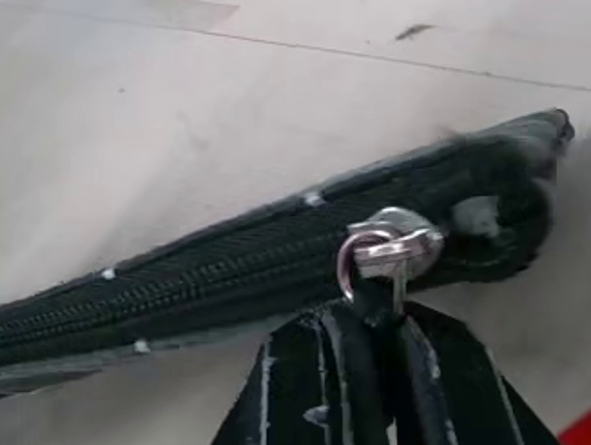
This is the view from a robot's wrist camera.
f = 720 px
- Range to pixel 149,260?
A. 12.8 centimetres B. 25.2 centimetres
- A. 12.8 centimetres
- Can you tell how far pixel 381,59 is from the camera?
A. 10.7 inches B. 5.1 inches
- A. 10.7 inches
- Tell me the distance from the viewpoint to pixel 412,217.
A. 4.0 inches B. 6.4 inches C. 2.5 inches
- A. 4.0 inches
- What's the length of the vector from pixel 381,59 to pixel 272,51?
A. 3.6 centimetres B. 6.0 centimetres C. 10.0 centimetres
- B. 6.0 centimetres
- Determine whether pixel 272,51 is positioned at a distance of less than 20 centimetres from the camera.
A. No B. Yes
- A. No
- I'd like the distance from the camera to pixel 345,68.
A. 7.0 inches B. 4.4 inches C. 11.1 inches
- C. 11.1 inches
